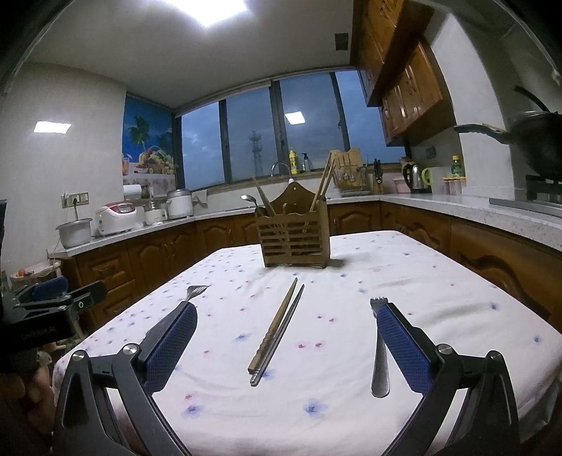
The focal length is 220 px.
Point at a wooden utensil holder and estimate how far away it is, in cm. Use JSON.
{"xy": [295, 238], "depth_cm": 43.6}
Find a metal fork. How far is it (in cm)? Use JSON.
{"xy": [381, 382], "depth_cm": 13.2}
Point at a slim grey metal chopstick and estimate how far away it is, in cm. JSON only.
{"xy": [258, 374], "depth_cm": 16.6}
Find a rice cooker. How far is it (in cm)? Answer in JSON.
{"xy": [180, 205], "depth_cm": 178.5}
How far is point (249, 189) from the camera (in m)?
2.009
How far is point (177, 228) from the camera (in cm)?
144.0
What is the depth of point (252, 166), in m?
2.125
